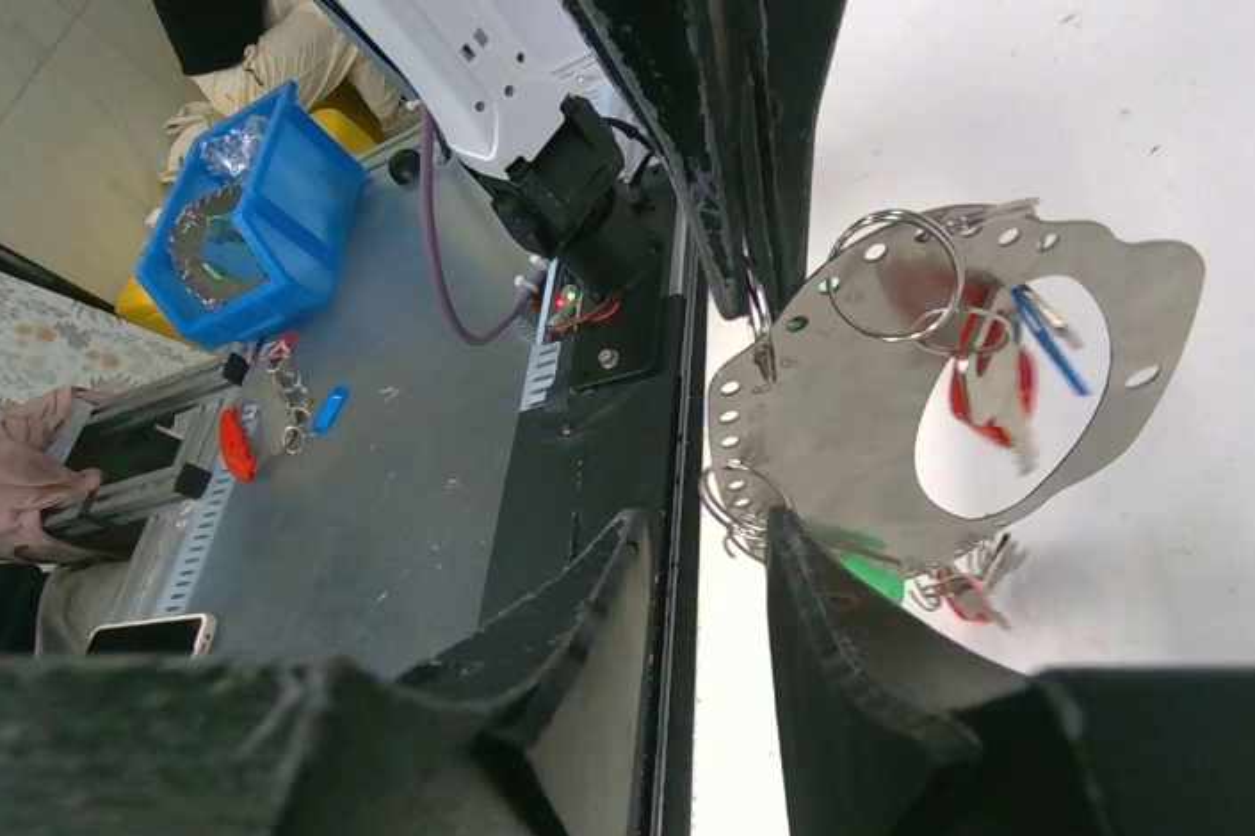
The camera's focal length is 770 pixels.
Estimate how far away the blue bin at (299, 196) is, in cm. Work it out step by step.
True size ~ 24.4 cm
Edge pixels: (158, 305), (346, 153)
Apparent size = sqrt((346 - 158)**2 + (305 - 153)**2) = 242 px
Depth = focal length * true size / apparent size = 770 * 24.4 / 242 = 77.6 cm
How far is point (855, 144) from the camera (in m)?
0.524
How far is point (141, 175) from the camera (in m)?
2.375
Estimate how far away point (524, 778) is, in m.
0.050
